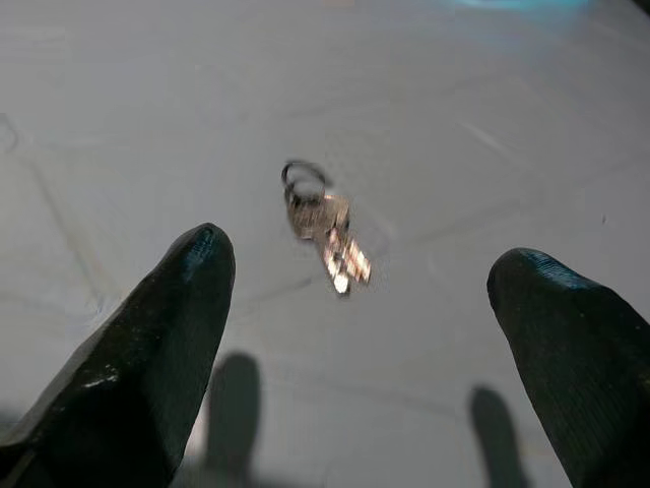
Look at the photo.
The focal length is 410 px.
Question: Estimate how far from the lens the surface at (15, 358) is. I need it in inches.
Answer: 4.7 inches.

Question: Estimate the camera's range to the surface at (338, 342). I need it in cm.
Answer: 13.8 centimeters.

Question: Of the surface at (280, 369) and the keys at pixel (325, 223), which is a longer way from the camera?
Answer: The keys at pixel (325, 223).

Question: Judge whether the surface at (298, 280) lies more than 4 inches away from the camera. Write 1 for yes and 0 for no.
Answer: 1

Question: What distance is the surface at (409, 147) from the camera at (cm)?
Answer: 21.6 centimeters.

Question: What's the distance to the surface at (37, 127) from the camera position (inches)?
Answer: 7.1 inches.

